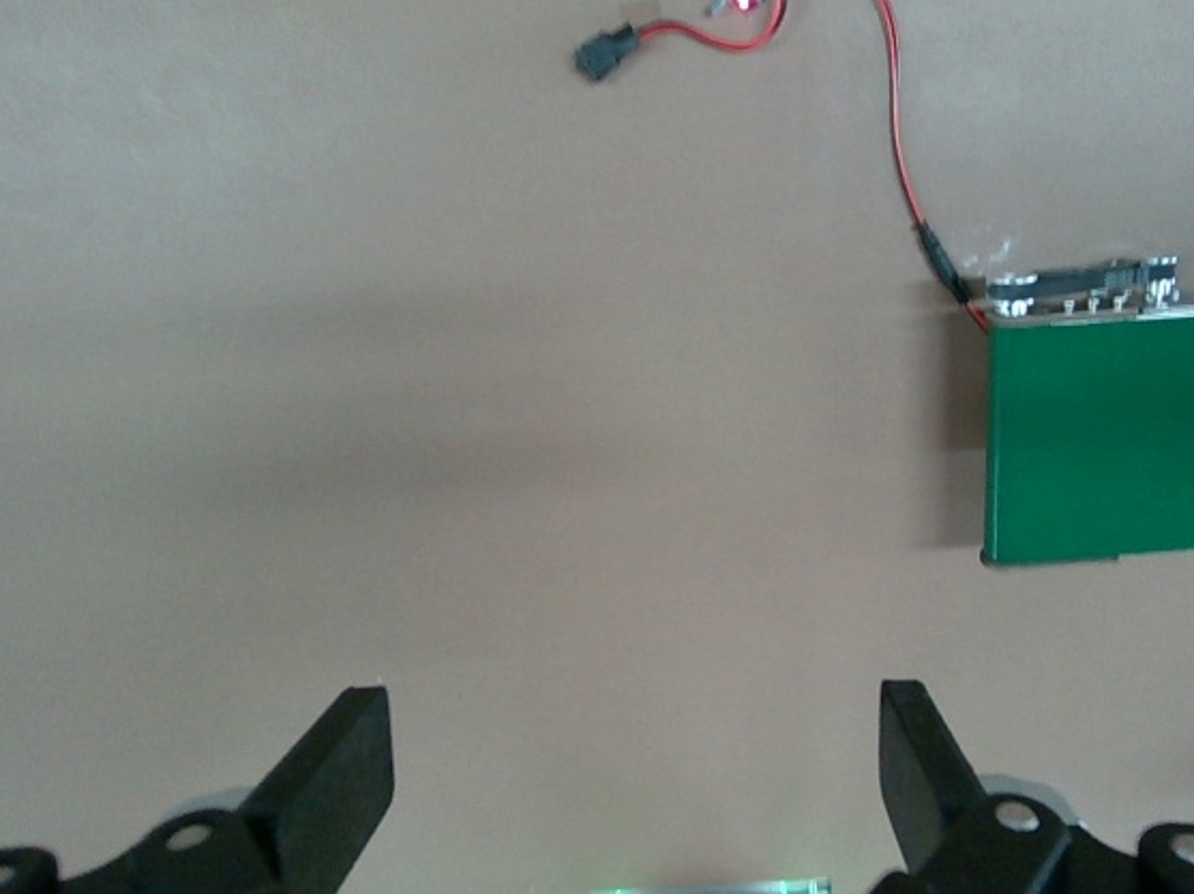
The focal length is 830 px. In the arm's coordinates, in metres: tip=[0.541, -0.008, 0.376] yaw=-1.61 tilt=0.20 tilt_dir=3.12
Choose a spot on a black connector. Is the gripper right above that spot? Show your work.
Black connector: pixel (603, 52)
Spot straight below the gripper: (673, 318)
Error right in the image ≈ -0.036 m
Error up in the image ≈ 0.160 m
Image right, in the arm's axes = (cos(yaw), sin(yaw)) = (cos(-1.61), sin(-1.61)) = (-0.039, -0.999)
Image up, in the arm's axes = (-sin(yaw), cos(yaw)) = (0.999, -0.039)
Move = error right · image right + error up · image up = -0.036 · (-0.039, -0.999) + 0.160 · (0.999, -0.039) = (0.161, 0.030) m
New position = tip + move = (0.541, -0.008) + (0.161, 0.030) = (0.702, 0.022) m
Length of the move = √(0.161² + 0.030²) = 0.164 m
Lined up (within 0.02 m)? 0.164 ≥ 0.02, so no
